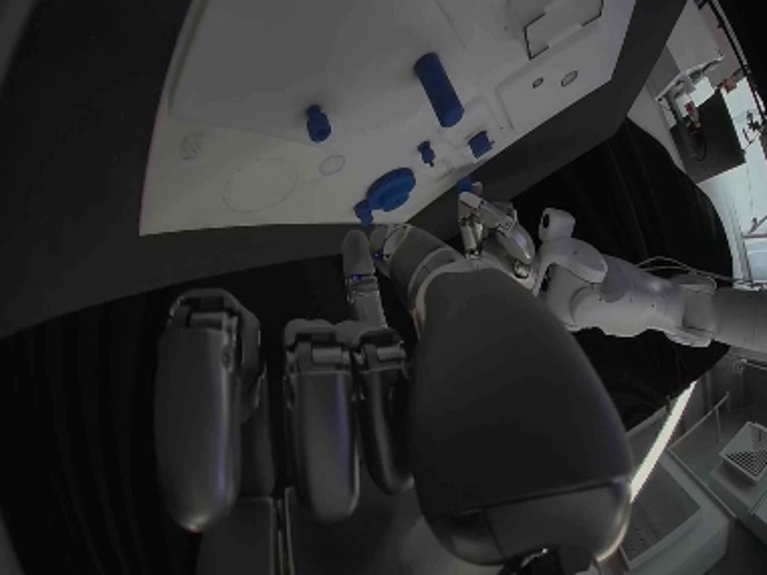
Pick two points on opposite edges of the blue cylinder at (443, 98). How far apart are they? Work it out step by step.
Actual span ≈ 4.0 cm
Edges: (423, 58), (455, 123)
Apparent span = √((455 - 423)² + (123 - 58)²) = 72 px
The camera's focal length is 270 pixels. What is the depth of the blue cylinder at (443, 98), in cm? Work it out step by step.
Distance = focal length × actual span / apparent span = 270 × 4.0 / 72 = 15.0 cm
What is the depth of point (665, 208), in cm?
110.4
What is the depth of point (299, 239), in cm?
30.6
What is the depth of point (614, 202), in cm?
116.3
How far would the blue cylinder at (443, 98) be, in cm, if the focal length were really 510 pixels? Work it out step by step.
Distance = focal length × actual span / apparent span = 510 × 4.0 / 72 = 28.3 cm
